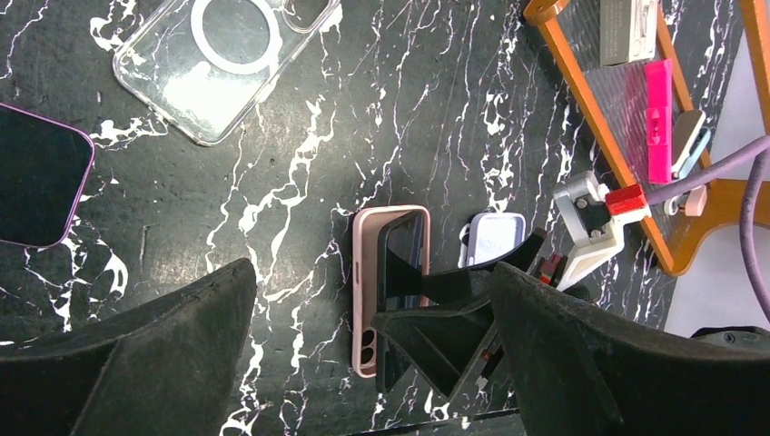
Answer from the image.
Which half of the photo would a careless crop have to discard to lose the part of the lilac case at column 68, row 224, left or right?

left

Sweeping left in the camera image, does the gripper travel toward or away from the purple-edged dark phone?

toward

